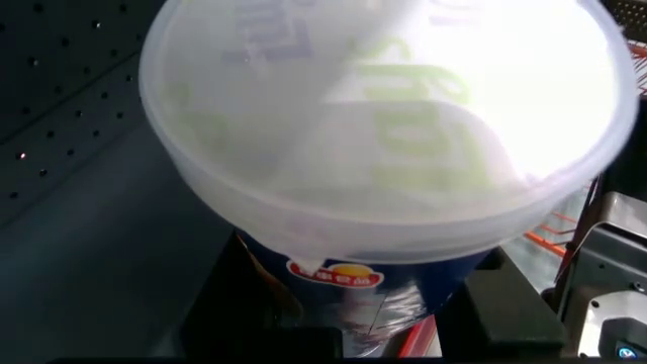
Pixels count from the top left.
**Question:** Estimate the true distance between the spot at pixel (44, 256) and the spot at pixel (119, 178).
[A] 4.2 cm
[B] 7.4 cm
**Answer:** [B]

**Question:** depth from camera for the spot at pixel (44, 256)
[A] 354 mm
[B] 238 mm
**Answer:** [B]

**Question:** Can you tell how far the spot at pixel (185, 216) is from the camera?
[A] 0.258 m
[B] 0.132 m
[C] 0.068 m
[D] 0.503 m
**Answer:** [A]

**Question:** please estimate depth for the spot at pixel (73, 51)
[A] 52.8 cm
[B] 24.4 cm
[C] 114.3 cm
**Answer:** [B]

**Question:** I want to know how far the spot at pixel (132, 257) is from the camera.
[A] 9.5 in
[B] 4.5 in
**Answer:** [A]

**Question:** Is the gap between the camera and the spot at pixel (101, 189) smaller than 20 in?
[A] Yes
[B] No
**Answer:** [A]

